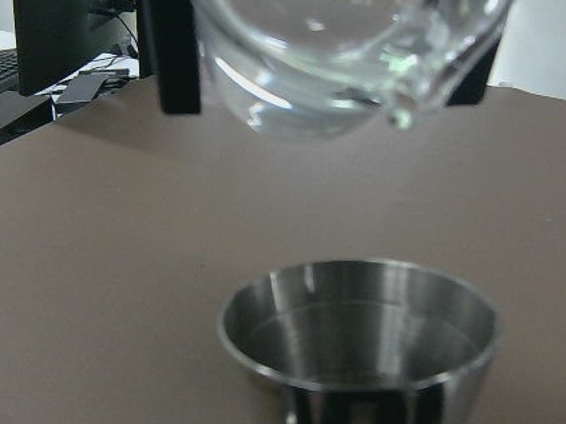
camera depth of pixel (430, 225) ... 70 cm
nearest to cam (pixel (454, 26)|pixel (170, 191)) ... pixel (454, 26)
pixel (170, 191) distance from pixel (113, 16) ... 51 cm
greater camera distance (pixel (359, 217), pixel (142, 319)) ... pixel (359, 217)
deeper of pixel (274, 309) and pixel (113, 16) ... pixel (113, 16)
Distance (pixel (454, 26), pixel (142, 319)) ... 47 cm
